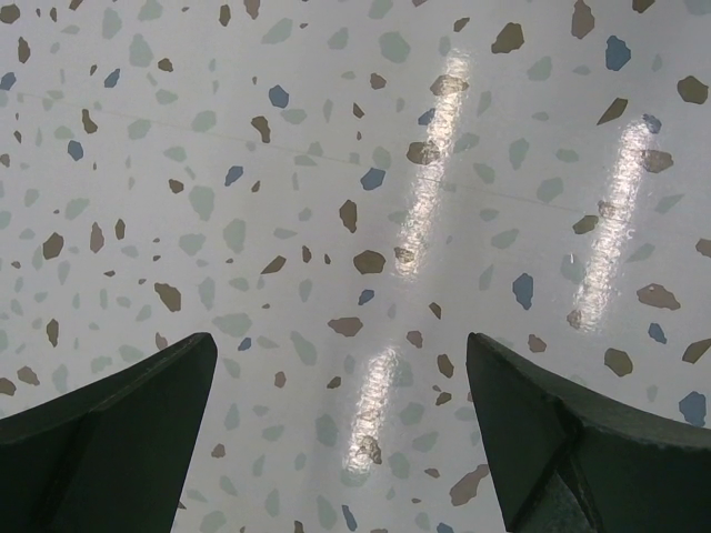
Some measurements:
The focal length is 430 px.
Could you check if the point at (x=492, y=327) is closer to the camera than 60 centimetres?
Yes.
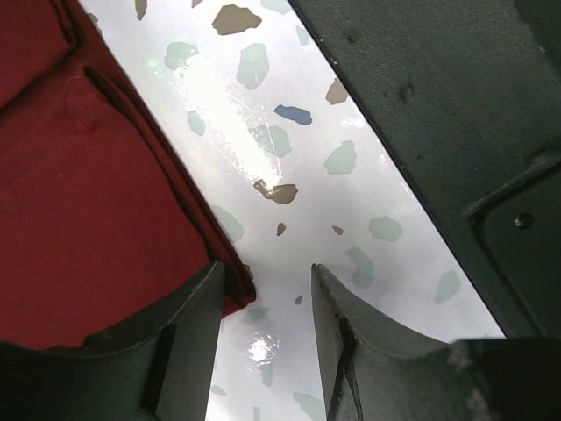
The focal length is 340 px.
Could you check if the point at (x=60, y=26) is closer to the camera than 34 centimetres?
Yes.
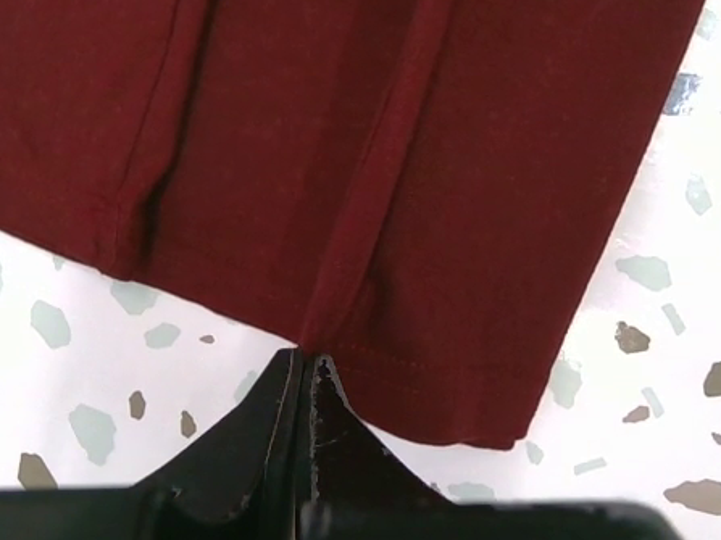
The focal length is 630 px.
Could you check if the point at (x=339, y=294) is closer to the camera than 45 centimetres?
Yes.
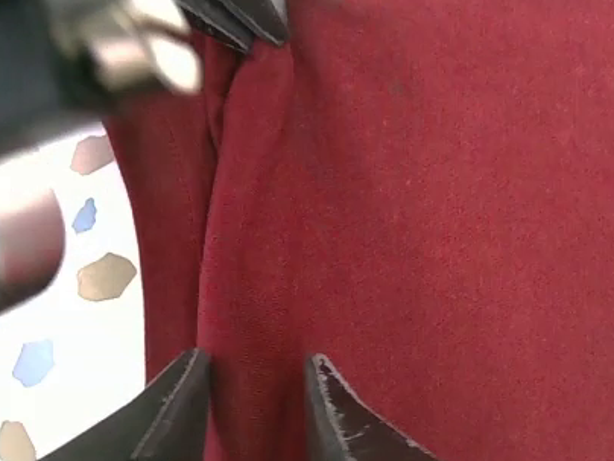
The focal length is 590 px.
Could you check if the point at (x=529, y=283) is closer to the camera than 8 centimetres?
No.
